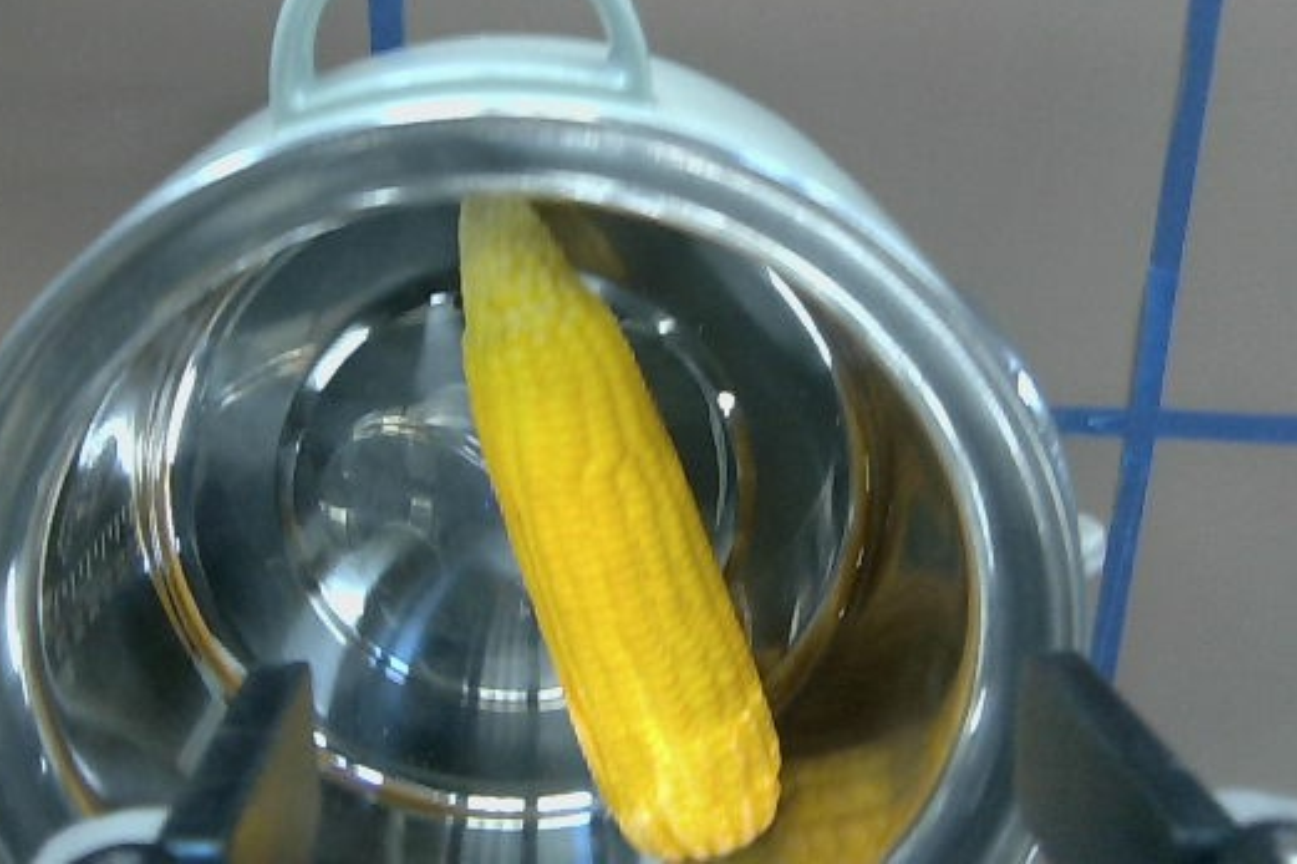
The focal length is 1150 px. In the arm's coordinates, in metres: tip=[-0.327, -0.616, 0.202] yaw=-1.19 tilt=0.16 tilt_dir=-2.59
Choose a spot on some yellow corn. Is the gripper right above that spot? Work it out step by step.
Yellow corn: at (646, 641)
Where the gripper would land: (607, 396)
Error right in the picture ≈ 0.008 m
Error up in the picture ≈ -0.060 m
Picture right, in the arm's axes = (cos(yaw), sin(yaw)) = (cos(-1.19), sin(-1.19)) = (0.372, -0.928)
Picture up, in the arm's axes = (-sin(yaw), cos(yaw)) = (0.928, 0.372)
Move = error right · picture right + error up · picture up = 0.008 · (0.372, -0.928) + (-0.060) · (0.928, 0.372) = (-0.053, -0.030) m
Goal = tip + move = (-0.327, -0.616) + (-0.053, -0.030) = (-0.380, -0.646) m
Length of the move = √((-0.053)² + (-0.030)²) = 0.061 m
Lined up (within 0.02 m)? 0.061 ≥ 0.02, so no
